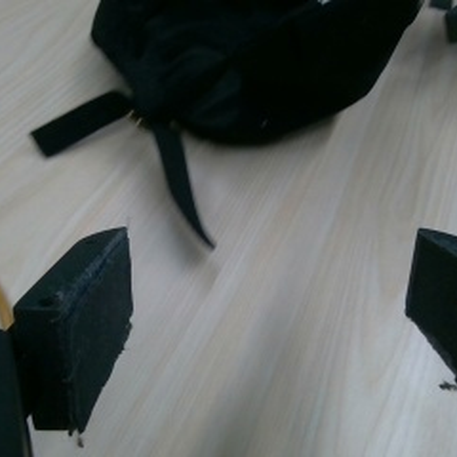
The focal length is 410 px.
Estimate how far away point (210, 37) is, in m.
0.312
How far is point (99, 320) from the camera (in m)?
0.080
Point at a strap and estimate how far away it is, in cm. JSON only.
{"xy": [56, 136], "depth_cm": 23.6}
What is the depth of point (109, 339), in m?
0.085
